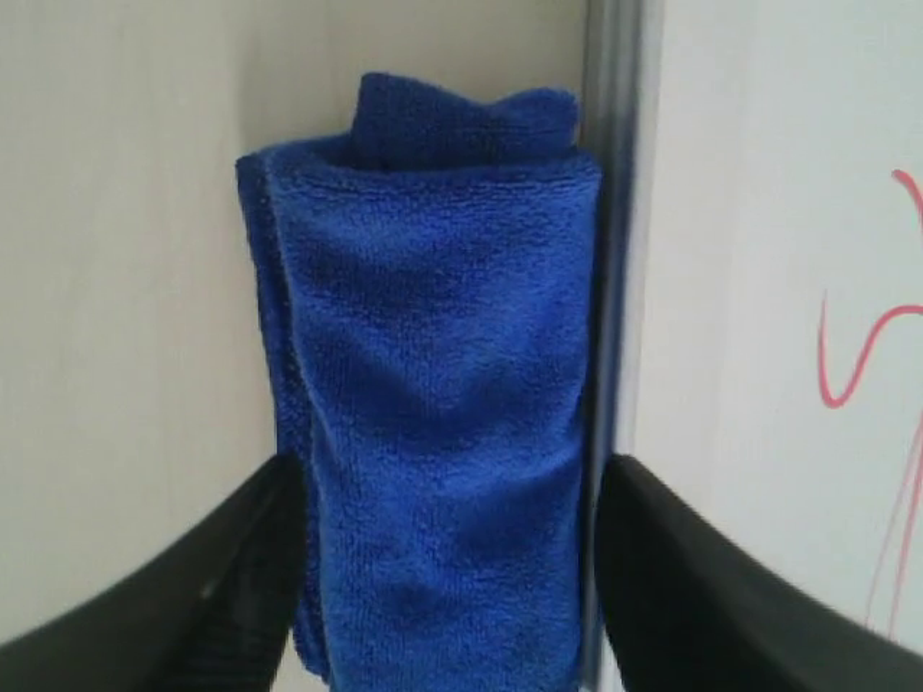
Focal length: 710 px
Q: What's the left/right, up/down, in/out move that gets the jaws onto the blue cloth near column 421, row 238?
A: Left 0.6 cm, up 3.8 cm, forward 3.2 cm.
